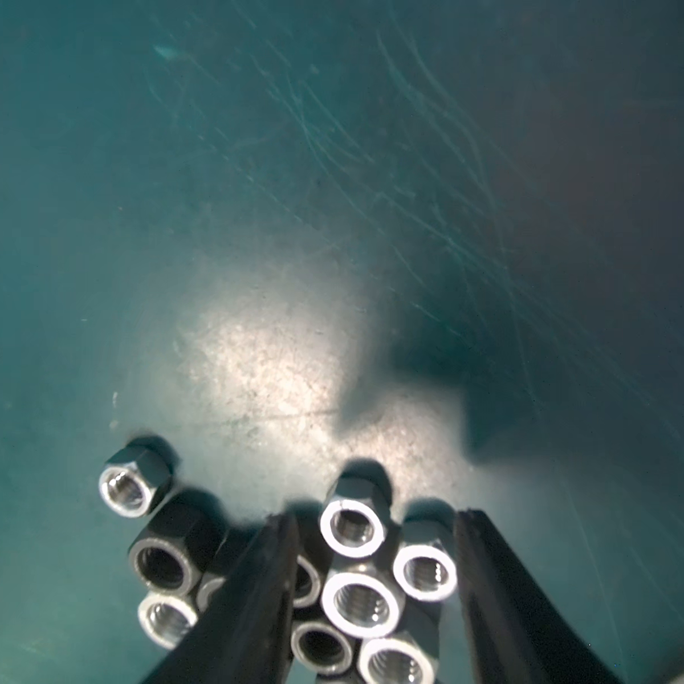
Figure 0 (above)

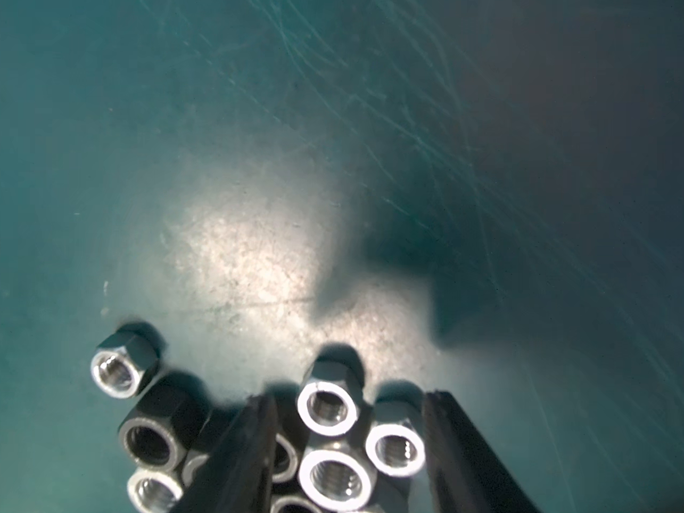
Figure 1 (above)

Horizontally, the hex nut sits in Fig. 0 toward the left.
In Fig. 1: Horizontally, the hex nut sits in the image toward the left.
